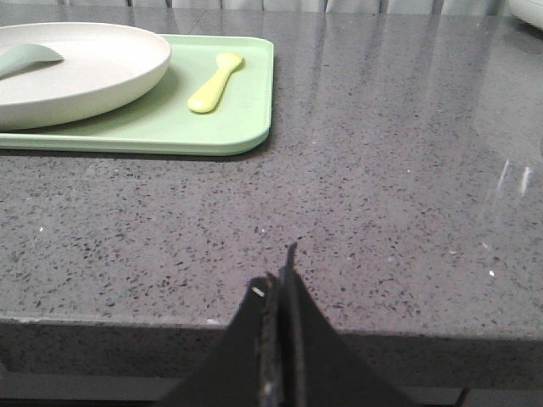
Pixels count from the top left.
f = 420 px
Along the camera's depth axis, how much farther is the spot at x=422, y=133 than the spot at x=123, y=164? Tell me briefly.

I'd say 48 mm.

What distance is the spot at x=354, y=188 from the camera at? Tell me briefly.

258 mm from the camera.

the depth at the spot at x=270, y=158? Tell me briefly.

Roughly 287 mm.

